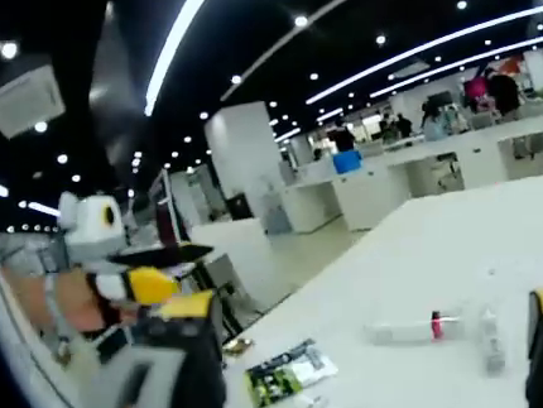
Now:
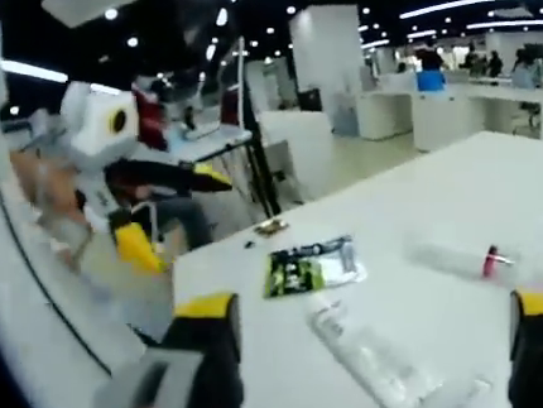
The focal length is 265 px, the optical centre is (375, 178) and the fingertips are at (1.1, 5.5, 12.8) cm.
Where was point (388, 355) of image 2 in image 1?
out of view
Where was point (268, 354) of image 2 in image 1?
out of view
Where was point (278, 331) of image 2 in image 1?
out of view
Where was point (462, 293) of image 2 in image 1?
[424, 358]
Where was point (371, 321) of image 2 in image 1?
[353, 404]
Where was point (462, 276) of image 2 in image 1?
[418, 344]
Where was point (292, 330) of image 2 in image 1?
out of view
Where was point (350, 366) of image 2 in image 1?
out of view
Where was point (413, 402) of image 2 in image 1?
out of view
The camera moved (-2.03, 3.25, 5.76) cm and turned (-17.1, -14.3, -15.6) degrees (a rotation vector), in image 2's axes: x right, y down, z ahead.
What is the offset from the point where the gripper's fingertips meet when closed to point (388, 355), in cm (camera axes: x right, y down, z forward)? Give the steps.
In image 1: out of view, so can't triangulate
Depth by eye ≈ 24.3 cm
Right of the camera ≈ 1.4 cm
Down from the camera ≈ 19.4 cm
Offset = (right, down, depth) - fingertips = (1.4, 19.4, 24.3) - (1.1, 5.5, 12.8) = (0.3, 13.9, 11.5) cm
Between the fingers? no
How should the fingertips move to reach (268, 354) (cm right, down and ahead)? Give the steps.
In image 1: out of view, so can't triangulate
Depth by eye ≈ 24.6 cm
Right of the camera ≈ -12.8 cm
Down from the camera ≈ 21.0 cm
Offset = (right, down, depth) - fingertips = (-12.8, 21.0, 24.6) - (1.1, 5.5, 12.8) = (-13.9, 15.5, 11.8) cm
Between the fingers? no
